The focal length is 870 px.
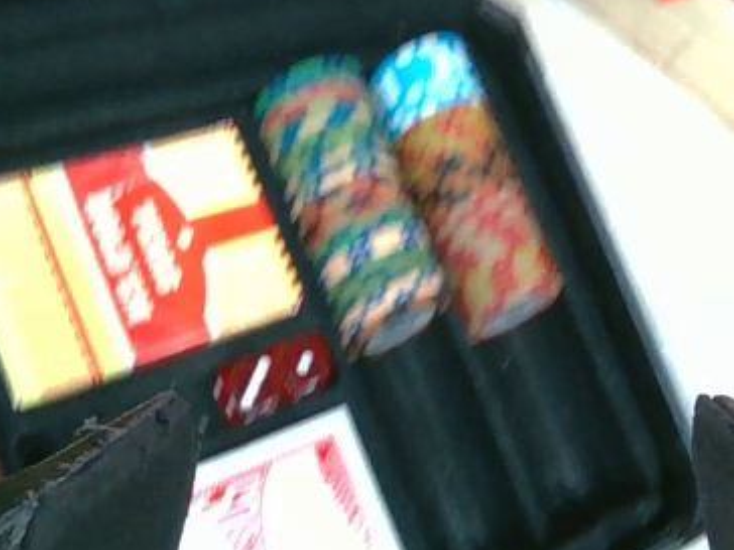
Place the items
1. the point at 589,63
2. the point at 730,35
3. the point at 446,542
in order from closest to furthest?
1. the point at 446,542
2. the point at 730,35
3. the point at 589,63

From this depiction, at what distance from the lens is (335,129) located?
0.960 ft

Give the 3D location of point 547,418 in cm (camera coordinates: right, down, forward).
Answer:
(7.0, 5.6, 33.3)

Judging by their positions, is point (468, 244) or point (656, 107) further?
point (656, 107)

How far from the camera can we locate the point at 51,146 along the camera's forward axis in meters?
0.274

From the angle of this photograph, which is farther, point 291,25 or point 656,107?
point 656,107

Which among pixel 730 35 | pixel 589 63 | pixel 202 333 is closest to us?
pixel 202 333

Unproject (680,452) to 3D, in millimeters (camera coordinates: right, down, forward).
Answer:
(114, 65, 306)

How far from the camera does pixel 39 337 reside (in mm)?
260

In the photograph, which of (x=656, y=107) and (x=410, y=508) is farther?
(x=656, y=107)

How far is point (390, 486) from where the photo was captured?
0.943ft

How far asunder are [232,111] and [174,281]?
0.063 metres

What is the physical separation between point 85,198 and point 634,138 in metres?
0.248

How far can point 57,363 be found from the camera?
259 millimetres

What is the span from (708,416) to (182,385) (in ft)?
0.619

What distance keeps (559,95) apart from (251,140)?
0.515 feet

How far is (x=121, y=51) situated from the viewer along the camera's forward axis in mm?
265

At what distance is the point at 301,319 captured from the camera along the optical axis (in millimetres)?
294

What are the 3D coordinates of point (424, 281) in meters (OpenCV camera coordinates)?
(0.020, 0.002, 0.290)

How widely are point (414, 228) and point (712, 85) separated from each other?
0.194 meters

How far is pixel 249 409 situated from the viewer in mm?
281

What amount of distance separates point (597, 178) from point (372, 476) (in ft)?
0.590

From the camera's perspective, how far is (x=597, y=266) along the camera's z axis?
32.0 cm
